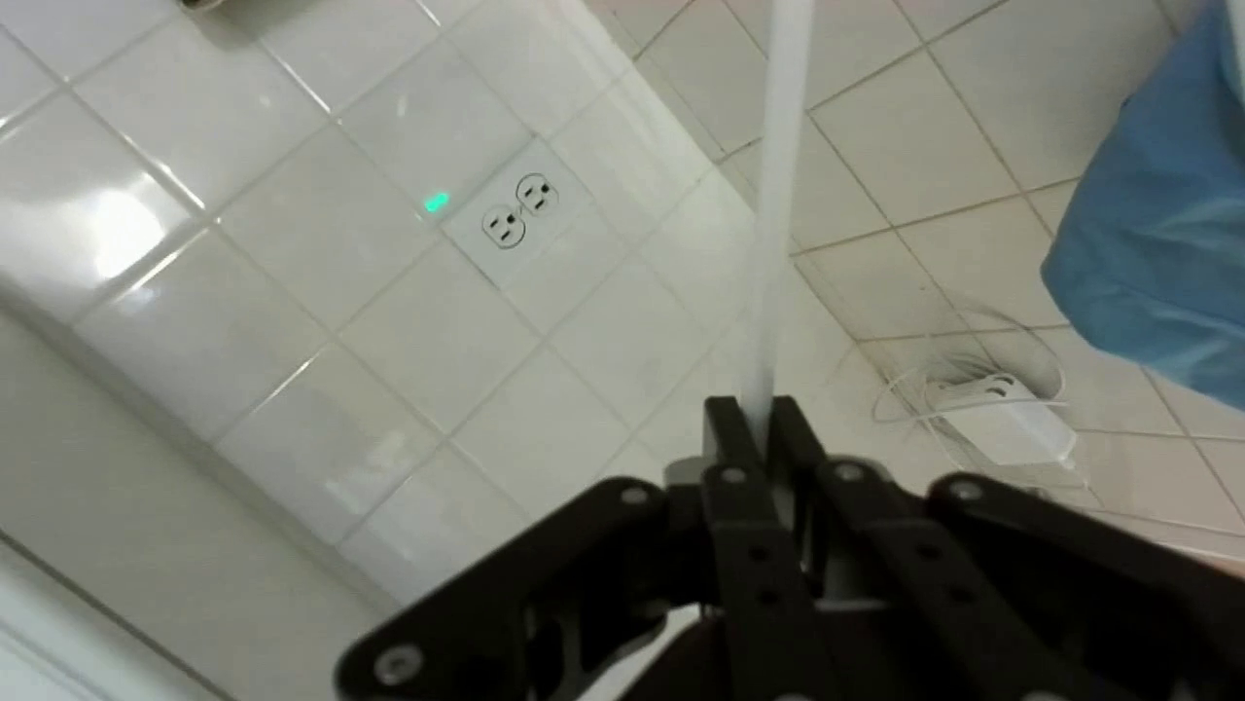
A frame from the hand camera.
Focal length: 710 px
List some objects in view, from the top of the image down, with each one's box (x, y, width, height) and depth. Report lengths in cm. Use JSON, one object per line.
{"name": "blue cloth", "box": [1042, 2, 203, 408], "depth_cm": 31.9}
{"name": "white electrical outlet", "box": [443, 138, 147, 150], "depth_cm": 57.4}
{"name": "white corded device", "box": [927, 373, 150, 95], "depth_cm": 56.5}

